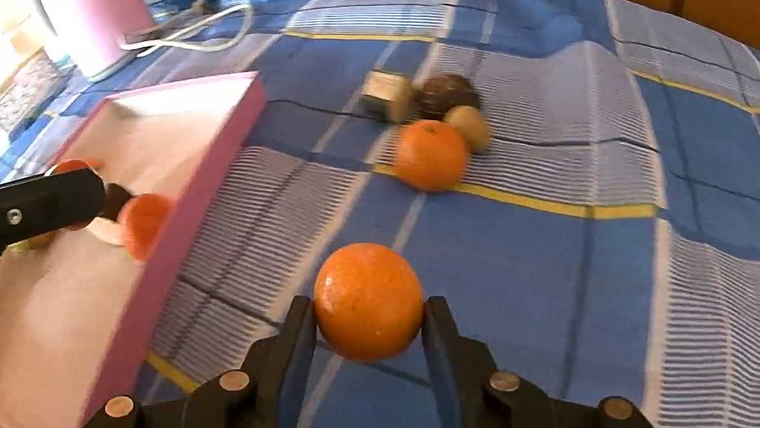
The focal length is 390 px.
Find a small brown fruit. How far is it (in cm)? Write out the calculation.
Position in the image: (470, 127)
Opposite edges: (454, 108), (488, 146)
Span in the image = √((488 − 454)² + (146 − 108)²) = 51 px
Physical span ≈ 3.0 cm
Distance from the camera = focal length × physical span ÷ span in the image = 390 × 3.0 ÷ 51 = 22.9 cm
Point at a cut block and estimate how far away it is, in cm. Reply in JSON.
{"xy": [386, 94], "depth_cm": 24.1}
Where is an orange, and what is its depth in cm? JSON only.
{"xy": [368, 301], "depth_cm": 10.9}
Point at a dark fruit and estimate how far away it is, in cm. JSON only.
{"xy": [443, 94], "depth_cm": 23.7}
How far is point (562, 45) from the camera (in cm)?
26.5
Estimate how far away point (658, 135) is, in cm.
20.5
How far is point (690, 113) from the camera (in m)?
0.211
